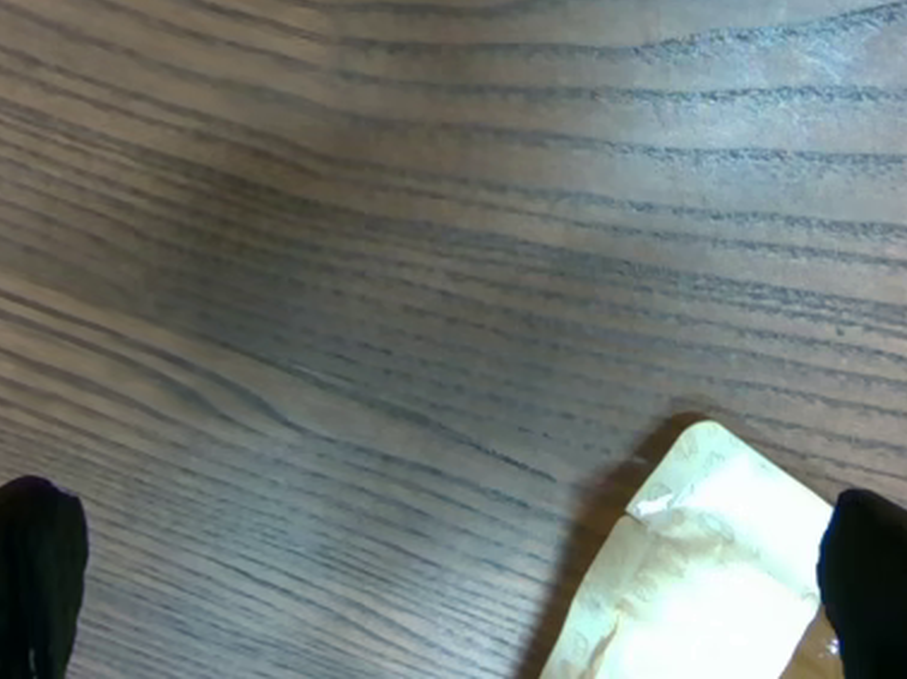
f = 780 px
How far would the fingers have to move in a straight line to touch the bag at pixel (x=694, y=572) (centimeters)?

9.8

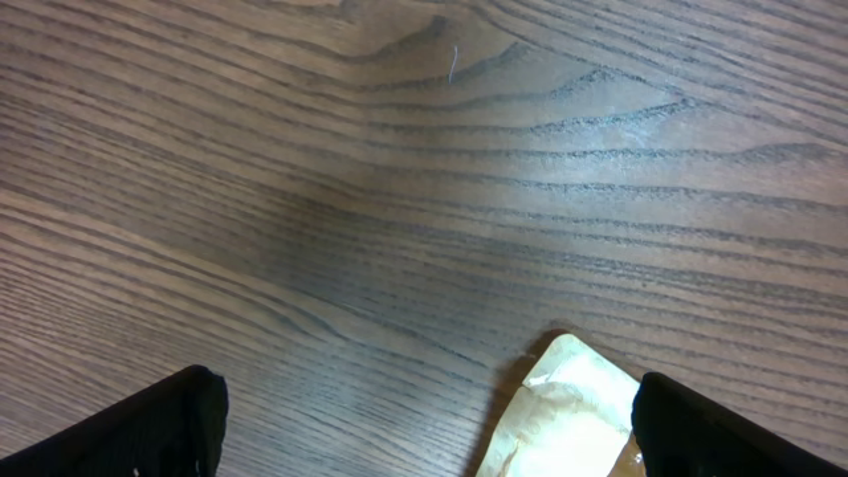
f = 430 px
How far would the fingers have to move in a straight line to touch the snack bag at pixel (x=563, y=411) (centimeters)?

9.7

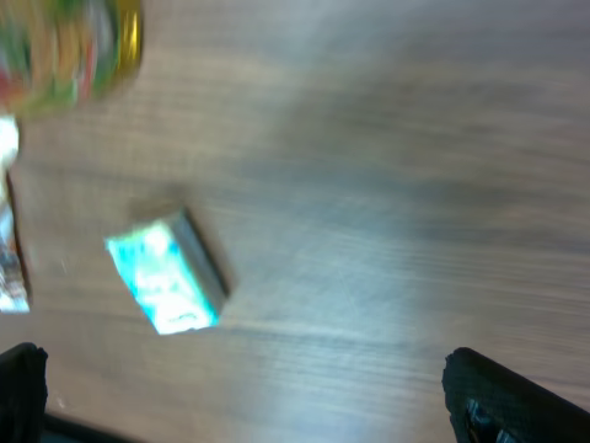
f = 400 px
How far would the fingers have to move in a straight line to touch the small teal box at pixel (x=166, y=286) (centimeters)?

16.0

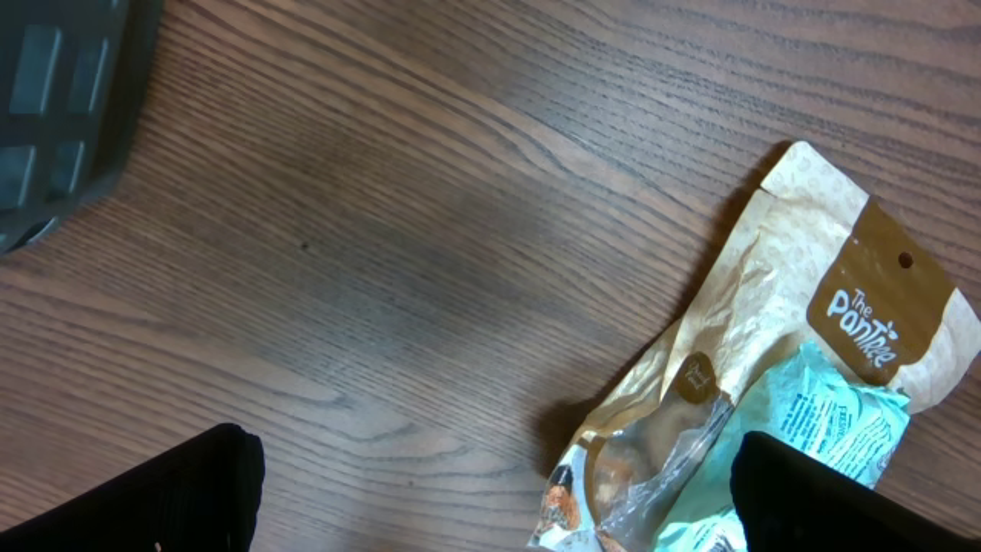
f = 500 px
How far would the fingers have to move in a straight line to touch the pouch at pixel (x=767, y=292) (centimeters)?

16.4

